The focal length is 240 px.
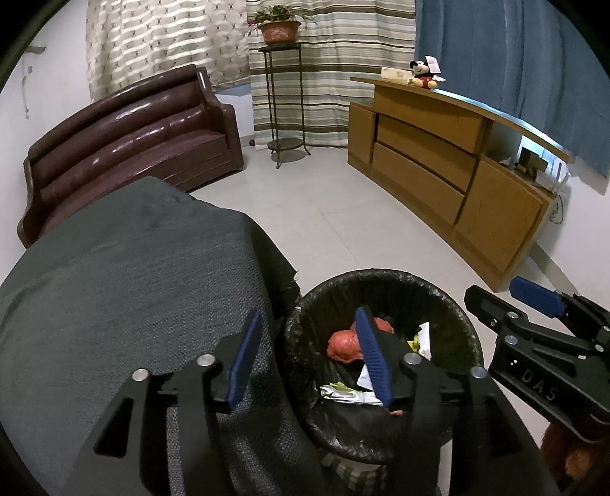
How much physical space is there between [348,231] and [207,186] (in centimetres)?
101.5

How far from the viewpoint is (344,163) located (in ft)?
5.110

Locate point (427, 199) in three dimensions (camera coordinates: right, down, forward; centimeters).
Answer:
(57.9, -28.1, 102.3)

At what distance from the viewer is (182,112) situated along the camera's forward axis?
1.383 metres

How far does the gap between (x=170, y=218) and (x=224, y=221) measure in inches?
2.98

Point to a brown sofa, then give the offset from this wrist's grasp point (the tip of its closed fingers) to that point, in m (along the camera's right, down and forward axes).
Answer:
(129, 152), offset (-1.305, -0.790, 1.065)

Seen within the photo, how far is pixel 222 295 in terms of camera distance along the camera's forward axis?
0.149 m

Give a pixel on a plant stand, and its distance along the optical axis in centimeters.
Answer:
(284,99), 148.5 centimeters

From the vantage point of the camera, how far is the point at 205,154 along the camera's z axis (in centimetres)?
130.7

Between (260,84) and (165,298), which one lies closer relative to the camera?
(165,298)

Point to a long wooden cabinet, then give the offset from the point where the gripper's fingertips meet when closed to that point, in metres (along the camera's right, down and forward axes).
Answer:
[438,172], offset (0.582, -0.418, 0.765)

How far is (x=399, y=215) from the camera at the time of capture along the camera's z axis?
3.690ft

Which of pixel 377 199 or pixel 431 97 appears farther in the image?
pixel 377 199

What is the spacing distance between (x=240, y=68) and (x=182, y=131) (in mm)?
724

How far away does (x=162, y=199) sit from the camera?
0.294 meters

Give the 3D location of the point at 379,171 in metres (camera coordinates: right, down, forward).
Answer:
(0.418, -0.510, 1.284)

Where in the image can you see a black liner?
(381,273)

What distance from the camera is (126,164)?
1.164 meters

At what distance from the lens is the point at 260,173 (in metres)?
1.503

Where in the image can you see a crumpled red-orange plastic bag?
(342, 343)

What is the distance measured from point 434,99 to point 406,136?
28.6cm

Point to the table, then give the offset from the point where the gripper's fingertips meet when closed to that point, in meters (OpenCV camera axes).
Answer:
(133, 267), offset (-0.162, -0.025, 0.040)
